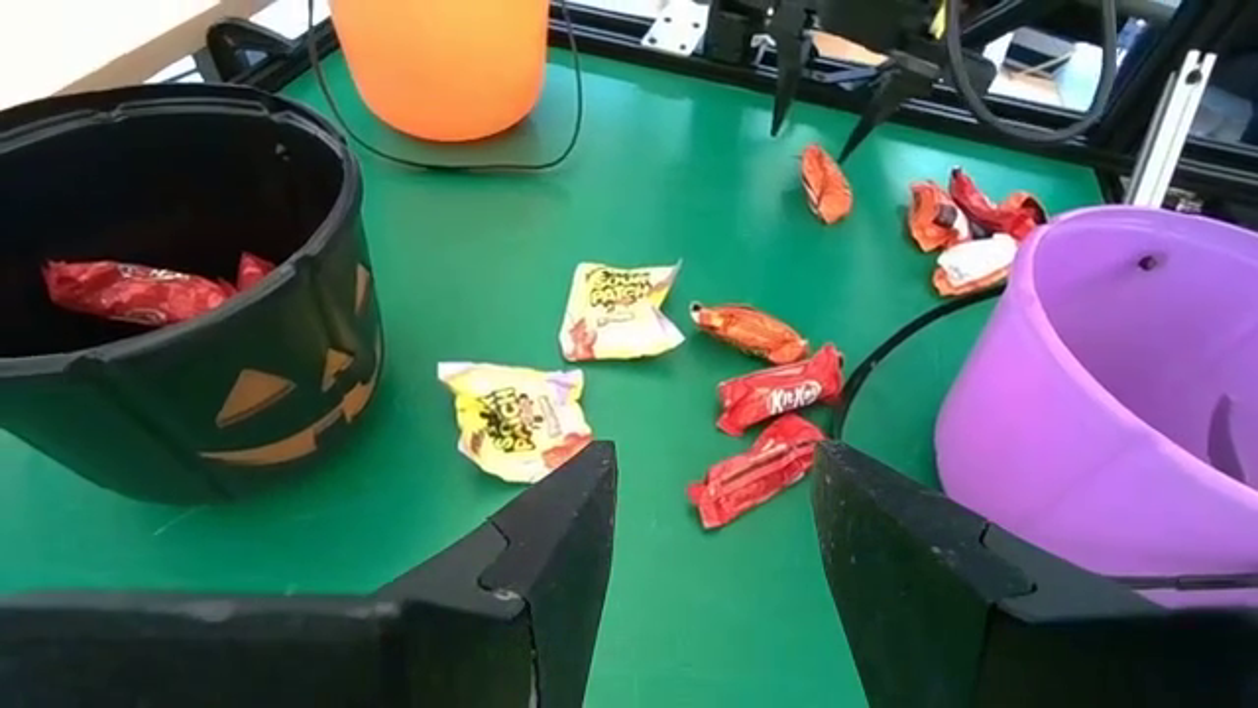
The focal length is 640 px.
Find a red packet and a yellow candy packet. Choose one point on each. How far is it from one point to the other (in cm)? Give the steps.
Red packet: pixel (743, 480), depth ≈ 32.4 cm
Yellow candy packet: pixel (517, 410), depth ≈ 33.4 cm
Offset across the image ≈ 12.2 cm
Depth offset = 33.4 − 32.4 = 1.0 cm
Total distance = √(offset across the image² + depth offset²) = √(12.2² + 1.0²) = 12.2 cm
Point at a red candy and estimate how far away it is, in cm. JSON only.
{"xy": [779, 390], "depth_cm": 35.7}
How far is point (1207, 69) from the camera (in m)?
0.500
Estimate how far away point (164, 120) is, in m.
0.302
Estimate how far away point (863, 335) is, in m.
0.418
